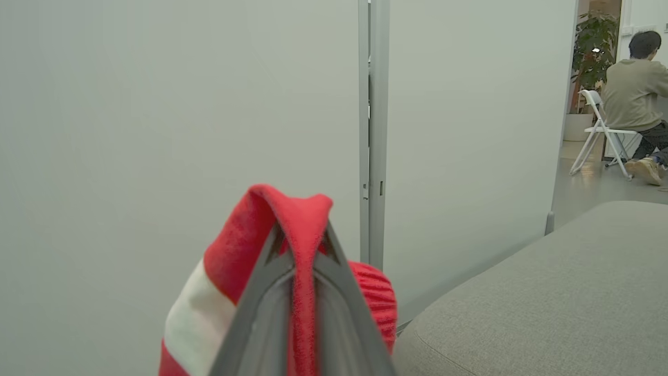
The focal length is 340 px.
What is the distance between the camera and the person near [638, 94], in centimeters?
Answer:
280.1 centimeters.
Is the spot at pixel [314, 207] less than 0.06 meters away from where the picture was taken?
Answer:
No.
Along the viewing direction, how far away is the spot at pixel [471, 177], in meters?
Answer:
1.042 meters.
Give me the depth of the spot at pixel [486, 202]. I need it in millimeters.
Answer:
1121 millimeters.
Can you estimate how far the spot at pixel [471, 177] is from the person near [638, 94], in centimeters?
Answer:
271.3 centimeters.
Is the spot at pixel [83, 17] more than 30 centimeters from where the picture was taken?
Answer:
Yes.
